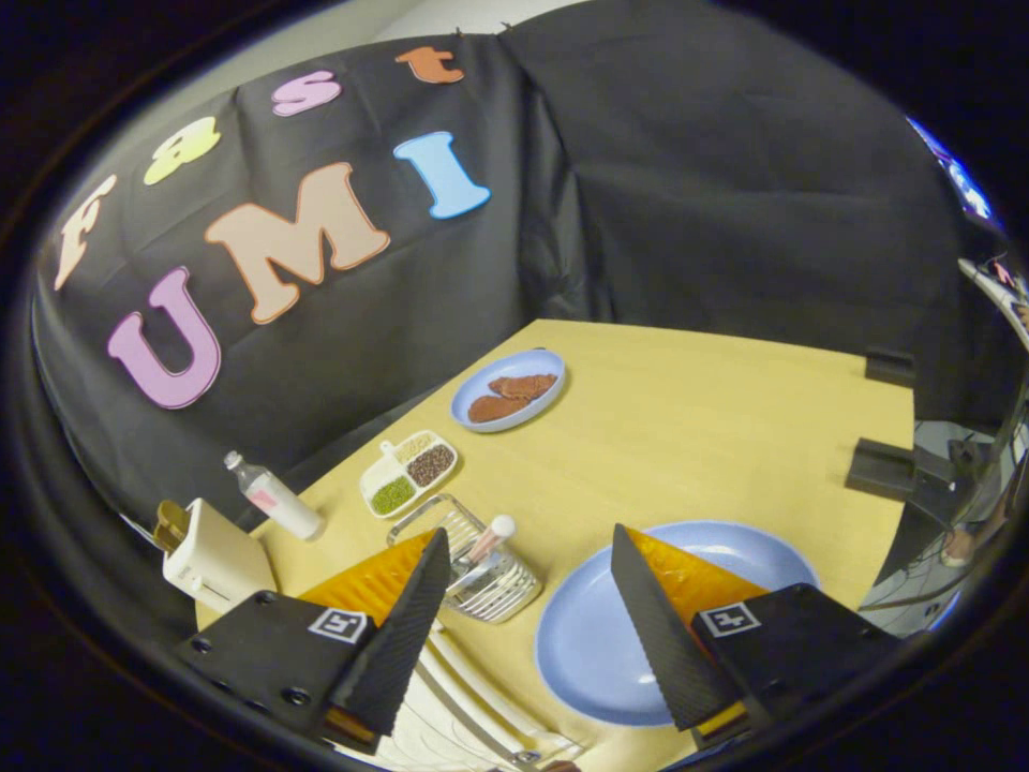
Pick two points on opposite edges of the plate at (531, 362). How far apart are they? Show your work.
Actual span ~ 21.7 cm
Opposite edges: (455, 419), (564, 364)
Span in pixels = sqrt((564 - 455)**2 + (419 - 364)**2) = 122 px
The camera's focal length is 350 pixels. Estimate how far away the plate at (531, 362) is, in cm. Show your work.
Depth = focal length * actual span / span in pixels = 350 * 21.7 / 122 = 62.3 cm
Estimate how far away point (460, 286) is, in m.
0.844
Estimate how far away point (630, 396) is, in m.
0.492
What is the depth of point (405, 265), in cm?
74.0
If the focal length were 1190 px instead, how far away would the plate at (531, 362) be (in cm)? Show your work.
Depth = focal length * actual span / span in pixels = 1190 * 21.7 / 122 = 211.7 cm
